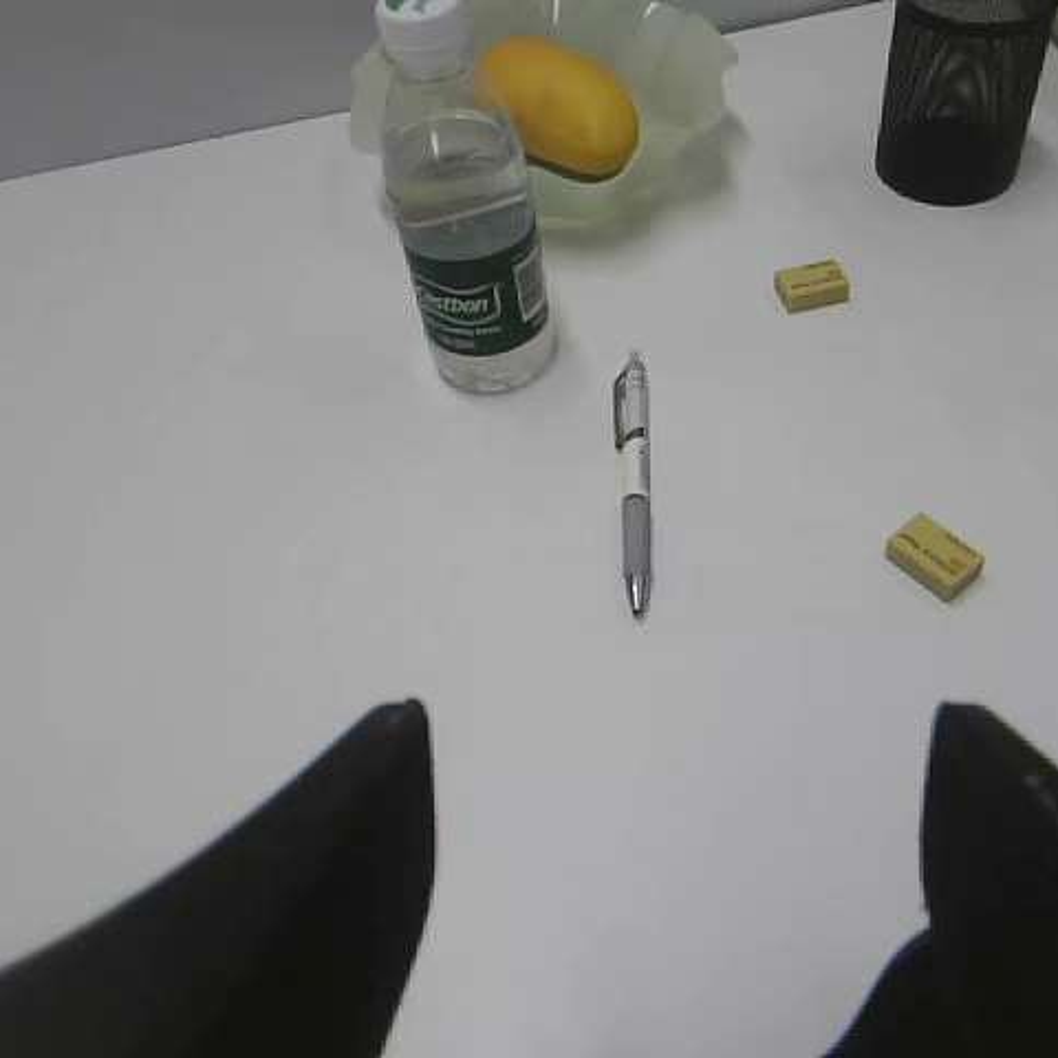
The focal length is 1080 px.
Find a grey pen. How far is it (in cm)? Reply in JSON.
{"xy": [633, 391], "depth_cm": 49.2}
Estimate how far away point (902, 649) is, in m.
0.410
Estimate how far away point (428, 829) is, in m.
0.118
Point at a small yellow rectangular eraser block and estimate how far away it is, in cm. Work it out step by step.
Pixel: (946, 563)
Edges: (899, 531), (970, 582)
Apparent size = √((970 − 899)² + (582 − 531)²) = 87 px
Actual size ≈ 3.4 cm
Depth = focal length × actual size ÷ apparent size = 1080 × 3.4 ÷ 87 = 42.2 cm
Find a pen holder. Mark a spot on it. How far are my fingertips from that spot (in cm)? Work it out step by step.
Where the fingertips would meet: at (672, 775), depth ≈ 12.0 cm
Pen holder: at (966, 56), depth ≈ 53.0 cm
Forward = object depth − fingertip depth = 53.0 − 12.0 = 41.0 cm
Right of the fingertips ≈ 15.0 cm
Down from the fingertips ≈ -24.2 cm
Total distance = √(forward² + right² + down²) = √(41.0² + 15.0² + (-24.2)²) = 49.9 cm
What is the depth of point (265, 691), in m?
0.407
